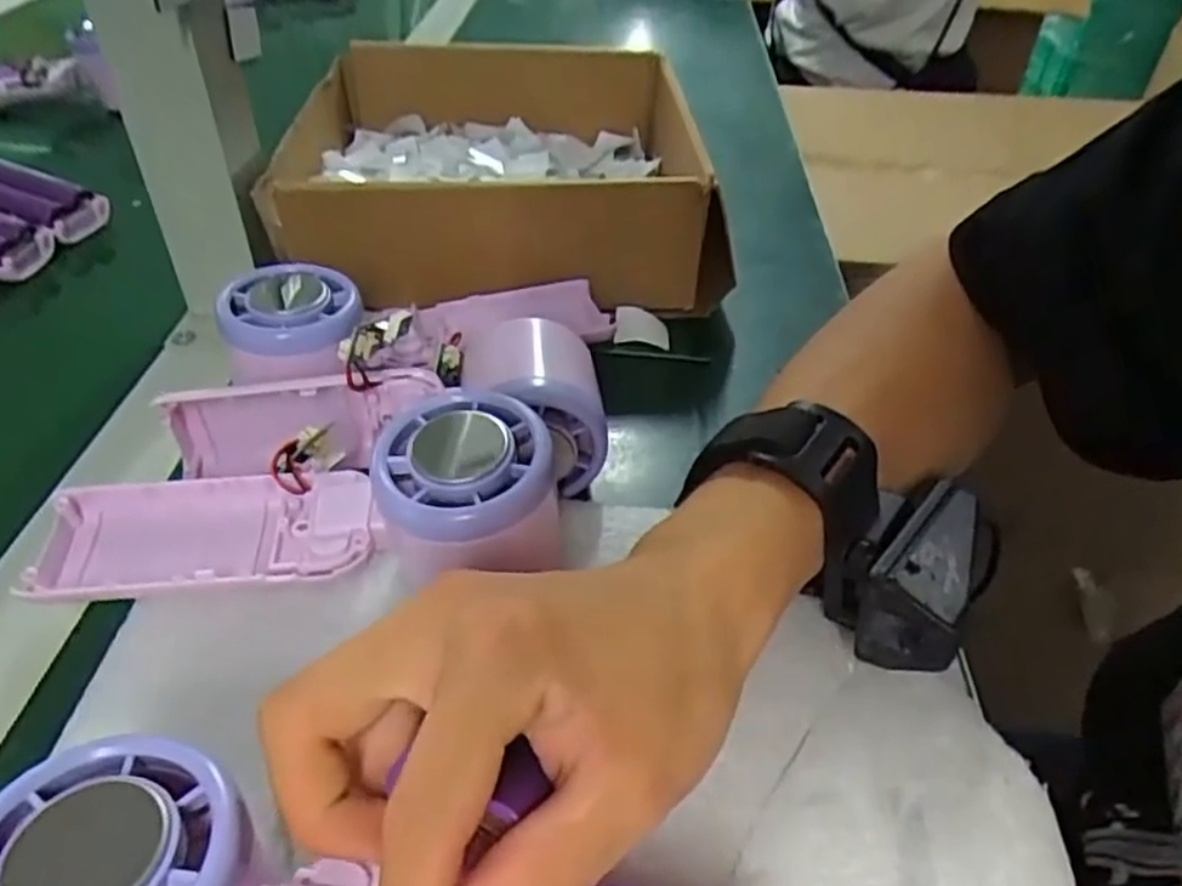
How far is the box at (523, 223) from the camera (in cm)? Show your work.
Edge pixels: (251, 195), (725, 211)
Physical size ~ 28.3 cm
Size in the image = sqrt((725 - 251)**2 + (211 - 195)**2) = 474 px
Focal length ~ 820 px
Distance = focal length * physical size / size in the image = 820 * 28.3 / 474 = 49.0 cm
